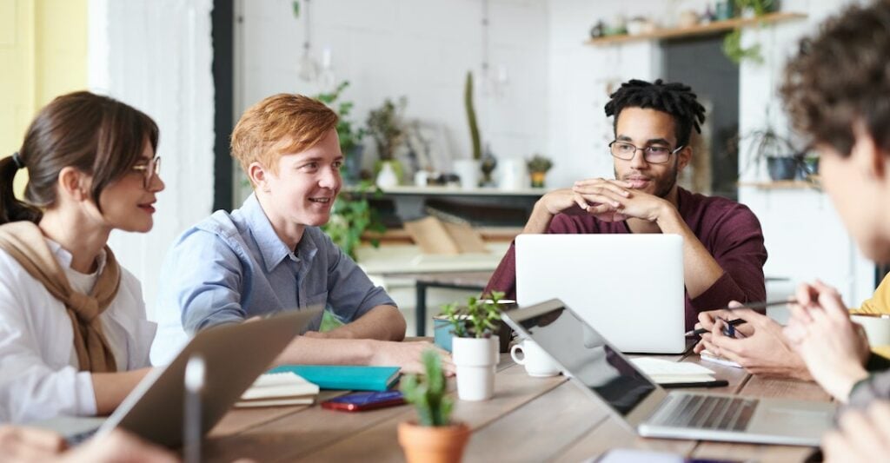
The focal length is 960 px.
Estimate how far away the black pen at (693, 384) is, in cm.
172.4
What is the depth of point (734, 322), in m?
1.979
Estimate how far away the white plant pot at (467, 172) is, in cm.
553.1
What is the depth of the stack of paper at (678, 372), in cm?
178.2
